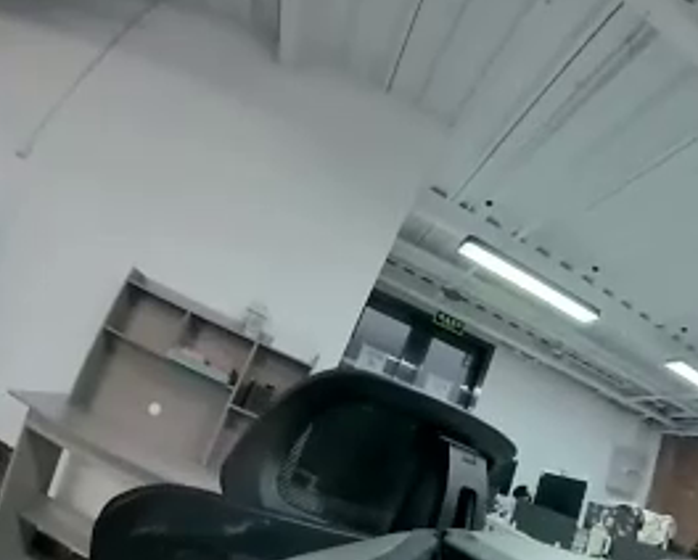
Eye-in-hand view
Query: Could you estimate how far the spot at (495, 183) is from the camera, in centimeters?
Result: 254.0 cm
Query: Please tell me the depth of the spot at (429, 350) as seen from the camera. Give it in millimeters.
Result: 4490 mm
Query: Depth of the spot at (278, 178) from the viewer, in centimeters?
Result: 200.3 cm
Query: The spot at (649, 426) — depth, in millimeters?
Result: 4113 mm
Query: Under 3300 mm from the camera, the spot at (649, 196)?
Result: yes
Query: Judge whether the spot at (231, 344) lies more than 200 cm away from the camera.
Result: no
